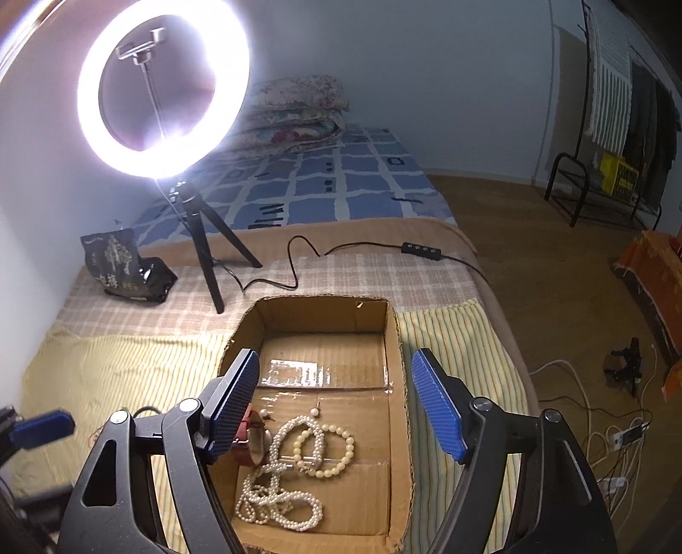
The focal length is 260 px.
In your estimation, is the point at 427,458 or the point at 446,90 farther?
the point at 446,90

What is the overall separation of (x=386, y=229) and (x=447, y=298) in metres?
0.20

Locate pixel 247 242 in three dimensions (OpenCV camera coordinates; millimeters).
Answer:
(-178, -82, 505)

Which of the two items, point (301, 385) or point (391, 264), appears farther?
point (391, 264)

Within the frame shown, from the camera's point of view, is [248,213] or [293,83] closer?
[248,213]

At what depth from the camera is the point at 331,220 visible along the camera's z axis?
561 millimetres

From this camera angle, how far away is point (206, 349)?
32.3 centimetres

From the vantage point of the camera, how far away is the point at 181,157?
26.4 cm

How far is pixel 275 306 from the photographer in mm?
308

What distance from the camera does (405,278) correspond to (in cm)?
40.0

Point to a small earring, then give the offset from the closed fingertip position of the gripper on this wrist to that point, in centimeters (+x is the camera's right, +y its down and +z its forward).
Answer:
[314,412], offset (-2.4, 10.1, 12.6)

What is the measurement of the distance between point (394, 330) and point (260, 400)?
0.560ft

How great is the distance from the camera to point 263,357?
0.31 metres

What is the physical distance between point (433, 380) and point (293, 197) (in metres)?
0.66

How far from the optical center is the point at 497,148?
1.33 metres

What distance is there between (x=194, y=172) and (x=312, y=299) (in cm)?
102.9

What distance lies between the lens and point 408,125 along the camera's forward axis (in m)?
1.31

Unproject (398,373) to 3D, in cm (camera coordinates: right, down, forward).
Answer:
(6.0, 8.5, 23.5)

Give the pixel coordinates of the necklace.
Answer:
(277, 498)

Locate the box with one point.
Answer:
[324, 311]
